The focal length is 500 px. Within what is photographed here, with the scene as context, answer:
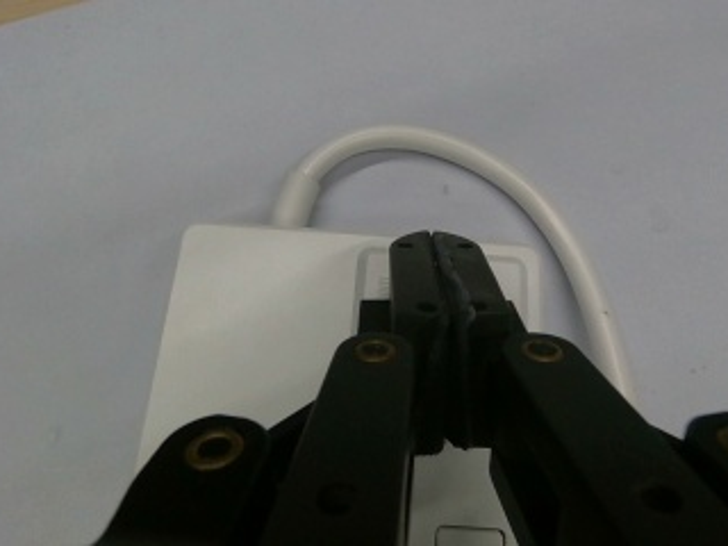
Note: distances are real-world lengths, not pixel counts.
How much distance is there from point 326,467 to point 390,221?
0.329 feet

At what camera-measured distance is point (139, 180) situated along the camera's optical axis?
0.511ft

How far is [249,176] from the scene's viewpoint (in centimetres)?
15.5

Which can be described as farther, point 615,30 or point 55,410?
point 615,30

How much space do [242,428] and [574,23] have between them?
0.175 m

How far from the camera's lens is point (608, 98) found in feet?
0.519

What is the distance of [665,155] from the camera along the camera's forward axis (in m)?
0.151

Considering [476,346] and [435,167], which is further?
[435,167]

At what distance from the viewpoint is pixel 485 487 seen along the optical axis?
0.333 ft

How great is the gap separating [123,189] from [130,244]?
1.9 centimetres

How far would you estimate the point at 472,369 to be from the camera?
78 mm

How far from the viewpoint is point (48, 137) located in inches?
6.39

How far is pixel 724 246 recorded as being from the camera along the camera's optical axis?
0.461ft

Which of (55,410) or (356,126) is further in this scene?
(356,126)

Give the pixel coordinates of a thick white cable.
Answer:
(519,185)

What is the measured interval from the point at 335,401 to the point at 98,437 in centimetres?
9.7

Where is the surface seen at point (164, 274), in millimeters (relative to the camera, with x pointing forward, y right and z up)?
(146, -57, 0)

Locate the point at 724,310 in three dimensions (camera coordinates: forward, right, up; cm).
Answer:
(13.5, 10.4, -1.1)
